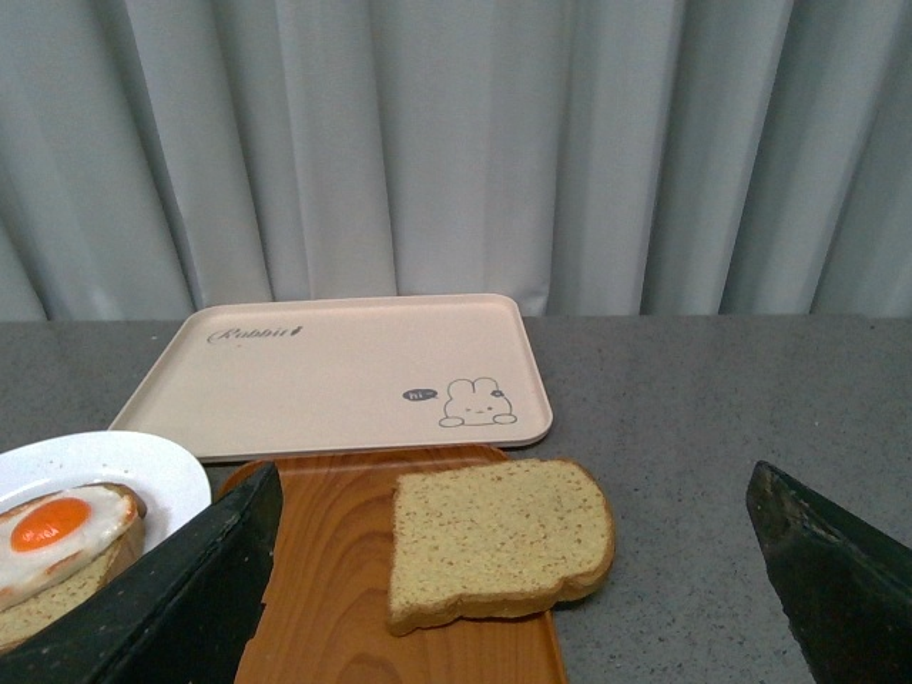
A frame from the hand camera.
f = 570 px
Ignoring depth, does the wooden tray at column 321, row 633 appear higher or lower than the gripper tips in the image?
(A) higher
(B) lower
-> B
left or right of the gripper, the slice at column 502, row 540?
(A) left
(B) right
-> B
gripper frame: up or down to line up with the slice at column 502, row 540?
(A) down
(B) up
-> A
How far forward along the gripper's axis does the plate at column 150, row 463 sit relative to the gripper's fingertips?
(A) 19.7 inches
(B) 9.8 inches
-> B
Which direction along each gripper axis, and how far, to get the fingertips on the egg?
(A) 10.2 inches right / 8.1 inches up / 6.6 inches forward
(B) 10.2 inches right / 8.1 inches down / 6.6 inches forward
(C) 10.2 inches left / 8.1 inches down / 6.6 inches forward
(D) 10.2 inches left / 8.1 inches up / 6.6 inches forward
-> C
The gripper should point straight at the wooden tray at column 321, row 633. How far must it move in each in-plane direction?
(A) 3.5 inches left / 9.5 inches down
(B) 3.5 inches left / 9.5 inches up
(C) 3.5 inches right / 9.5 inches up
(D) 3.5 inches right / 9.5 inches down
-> A
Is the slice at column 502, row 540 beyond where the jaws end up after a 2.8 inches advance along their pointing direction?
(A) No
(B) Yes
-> B
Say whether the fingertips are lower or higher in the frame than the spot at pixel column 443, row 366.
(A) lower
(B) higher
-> A
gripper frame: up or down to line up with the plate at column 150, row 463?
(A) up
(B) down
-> B
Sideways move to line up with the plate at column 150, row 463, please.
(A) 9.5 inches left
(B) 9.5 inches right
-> A
